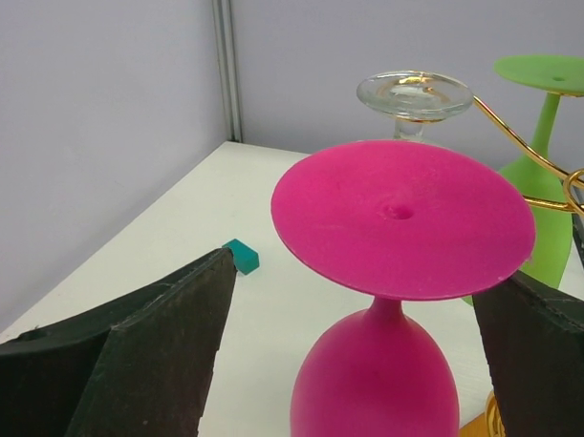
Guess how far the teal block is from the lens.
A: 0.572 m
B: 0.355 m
A
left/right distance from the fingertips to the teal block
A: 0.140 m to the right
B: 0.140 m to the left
B
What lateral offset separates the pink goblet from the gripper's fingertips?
0.016 m to the right
